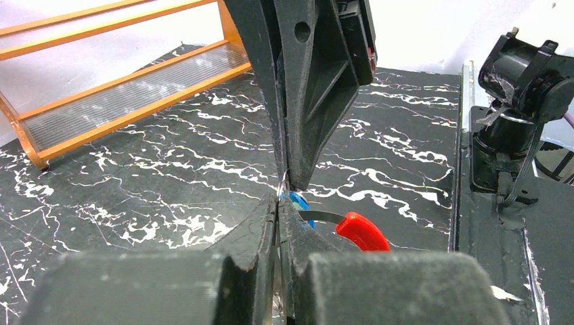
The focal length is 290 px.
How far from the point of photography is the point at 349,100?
0.598 ft

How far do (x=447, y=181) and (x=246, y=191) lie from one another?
0.26 meters

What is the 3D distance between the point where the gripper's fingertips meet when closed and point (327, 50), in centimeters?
9.0

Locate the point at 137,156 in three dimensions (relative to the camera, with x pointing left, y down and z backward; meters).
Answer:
(0.225, -0.015, -0.456)

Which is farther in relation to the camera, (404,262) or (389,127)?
(389,127)

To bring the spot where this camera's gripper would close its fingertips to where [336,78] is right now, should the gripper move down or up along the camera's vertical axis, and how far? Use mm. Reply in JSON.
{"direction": "up", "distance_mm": 68}

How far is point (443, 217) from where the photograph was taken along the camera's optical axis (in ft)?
1.09

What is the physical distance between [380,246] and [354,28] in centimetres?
12.6

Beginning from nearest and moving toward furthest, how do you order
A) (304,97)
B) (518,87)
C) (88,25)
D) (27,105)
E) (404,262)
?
(404,262)
(304,97)
(518,87)
(27,105)
(88,25)

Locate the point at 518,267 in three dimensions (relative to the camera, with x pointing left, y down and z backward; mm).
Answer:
(-235, 102, -286)

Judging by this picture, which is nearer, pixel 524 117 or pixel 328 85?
pixel 328 85

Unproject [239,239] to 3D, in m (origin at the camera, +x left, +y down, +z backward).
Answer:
(0.012, 0.022, -0.087)

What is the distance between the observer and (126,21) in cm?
46.3

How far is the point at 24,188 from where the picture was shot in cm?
41.7

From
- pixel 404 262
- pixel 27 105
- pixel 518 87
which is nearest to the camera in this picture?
pixel 404 262

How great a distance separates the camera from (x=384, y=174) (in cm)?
39.1

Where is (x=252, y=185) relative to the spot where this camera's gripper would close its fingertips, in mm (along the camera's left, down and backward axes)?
(36, 10, -242)

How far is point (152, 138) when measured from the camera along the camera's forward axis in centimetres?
48.9

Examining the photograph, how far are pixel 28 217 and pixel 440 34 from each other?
0.77 meters

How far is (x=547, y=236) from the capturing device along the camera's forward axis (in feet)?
1.00

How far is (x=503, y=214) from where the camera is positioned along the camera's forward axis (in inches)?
13.07

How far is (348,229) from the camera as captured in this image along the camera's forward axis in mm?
171

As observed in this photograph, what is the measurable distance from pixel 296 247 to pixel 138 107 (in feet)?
1.87

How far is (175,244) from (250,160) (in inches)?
6.20

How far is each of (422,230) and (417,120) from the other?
221mm

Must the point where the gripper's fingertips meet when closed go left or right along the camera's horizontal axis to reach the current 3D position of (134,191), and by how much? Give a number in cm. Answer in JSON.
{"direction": "left", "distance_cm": 19.9}

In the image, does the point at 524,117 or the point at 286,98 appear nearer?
the point at 286,98
